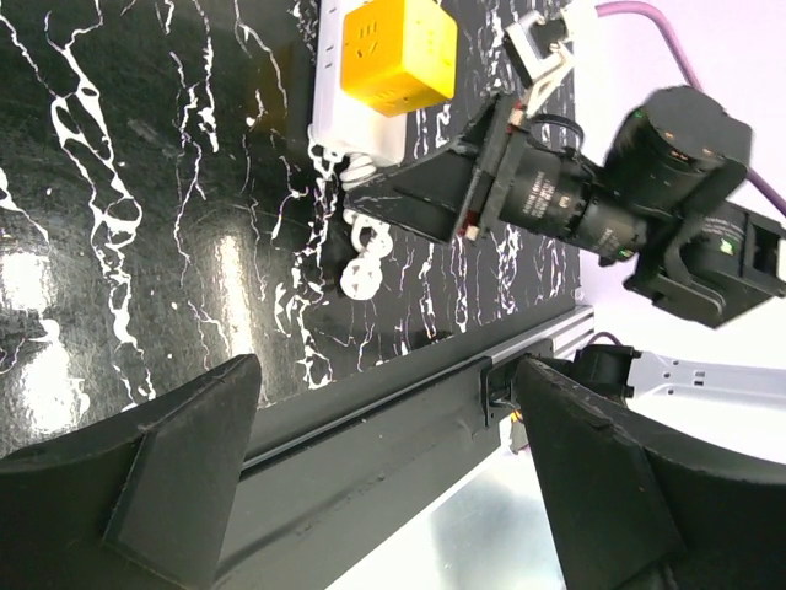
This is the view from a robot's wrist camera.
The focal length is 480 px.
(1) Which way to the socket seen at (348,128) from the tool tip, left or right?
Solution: The socket seen at (348,128)? left.
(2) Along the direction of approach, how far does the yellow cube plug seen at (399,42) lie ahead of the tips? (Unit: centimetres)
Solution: About 24.3 cm, forward only.
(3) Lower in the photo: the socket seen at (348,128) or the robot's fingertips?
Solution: In the photo, the robot's fingertips appear lower than the socket seen at (348,128).
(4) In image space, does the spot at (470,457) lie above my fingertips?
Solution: No.
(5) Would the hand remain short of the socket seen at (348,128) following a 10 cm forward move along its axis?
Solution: Yes.
